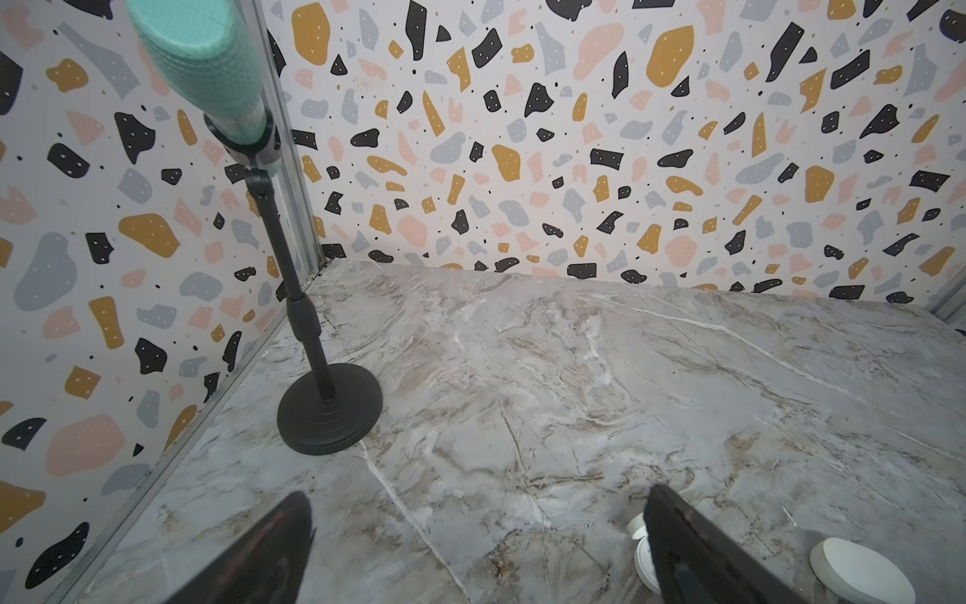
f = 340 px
Sideways adjustment for the black stand near (330, 407)?
(A) left by 16.1 cm
(B) right by 16.1 cm
-> (A)
How much further along its pointing direction must the tool tip go to reach the level of the black stand near (330, 407)?
(A) 11.6 cm
(B) 23.7 cm
(C) 5.7 cm
(D) 2.8 cm
-> (B)
Along the approach vector, what's the offset from the TCP to the mint-headed microphone near (192, 34)?
(A) 11.1 cm
(B) 22.2 cm
-> (A)
The mint-headed microphone near (192, 34), left or right of the fingertips, and how much?
(A) left by 11.3 cm
(B) right by 11.3 cm
-> (A)
